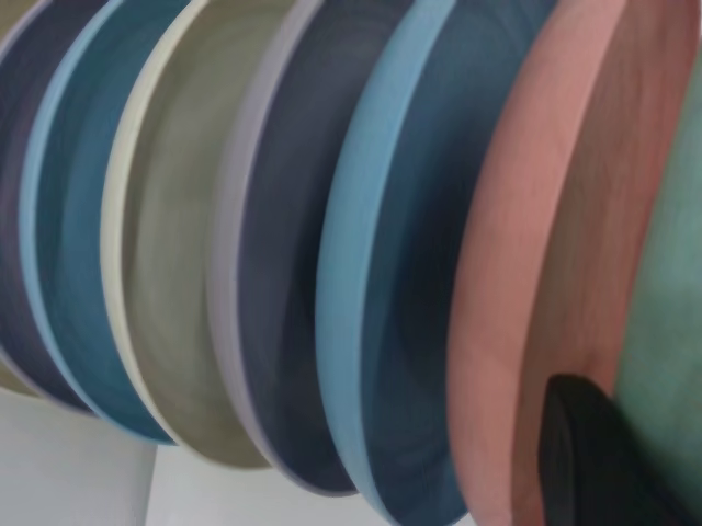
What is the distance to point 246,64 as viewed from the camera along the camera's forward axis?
0.746ft

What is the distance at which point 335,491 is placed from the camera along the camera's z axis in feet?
0.72

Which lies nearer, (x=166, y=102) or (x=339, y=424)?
(x=339, y=424)

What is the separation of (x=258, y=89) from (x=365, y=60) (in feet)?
0.22

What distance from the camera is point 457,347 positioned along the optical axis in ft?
0.48

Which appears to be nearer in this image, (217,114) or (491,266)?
(491,266)

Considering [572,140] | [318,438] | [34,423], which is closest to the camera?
[572,140]

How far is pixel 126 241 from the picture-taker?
7.43 inches

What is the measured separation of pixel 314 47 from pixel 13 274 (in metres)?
0.13

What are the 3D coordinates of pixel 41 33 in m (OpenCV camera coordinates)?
(-0.109, -0.082, 0.232)

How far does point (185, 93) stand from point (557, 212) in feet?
0.41

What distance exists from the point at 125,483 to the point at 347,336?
0.32m

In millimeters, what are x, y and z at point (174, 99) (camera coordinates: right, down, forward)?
(-54, -51, 200)

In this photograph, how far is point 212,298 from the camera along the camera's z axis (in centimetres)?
17.7

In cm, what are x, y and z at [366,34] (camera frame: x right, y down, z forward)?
(0.3, -7.9, 22.5)

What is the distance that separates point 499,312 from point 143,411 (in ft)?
0.51

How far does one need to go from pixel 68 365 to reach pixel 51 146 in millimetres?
69

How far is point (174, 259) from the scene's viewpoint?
0.22 metres

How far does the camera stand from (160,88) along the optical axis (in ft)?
0.62

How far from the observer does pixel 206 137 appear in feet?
0.72

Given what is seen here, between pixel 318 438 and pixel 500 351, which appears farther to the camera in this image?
pixel 318 438

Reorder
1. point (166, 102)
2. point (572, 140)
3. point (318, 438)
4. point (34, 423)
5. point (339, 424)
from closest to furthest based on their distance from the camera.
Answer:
point (572, 140), point (339, 424), point (166, 102), point (318, 438), point (34, 423)

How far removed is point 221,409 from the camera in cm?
23.5
